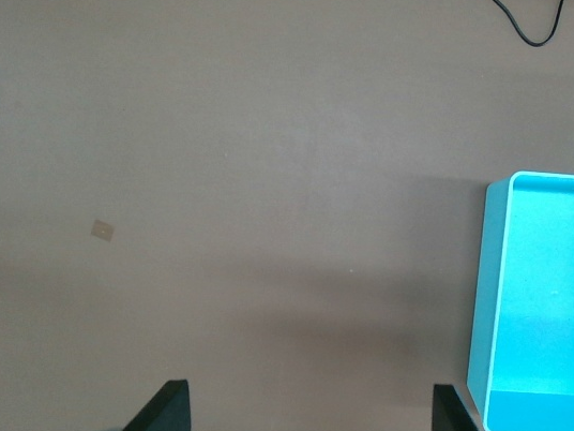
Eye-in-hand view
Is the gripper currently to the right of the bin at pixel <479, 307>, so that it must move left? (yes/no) No.
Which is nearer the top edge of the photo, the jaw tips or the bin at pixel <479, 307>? The bin at pixel <479, 307>.
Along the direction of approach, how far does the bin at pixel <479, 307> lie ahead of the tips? 15.5 in.
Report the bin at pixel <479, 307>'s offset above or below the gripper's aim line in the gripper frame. 2.9 in down.
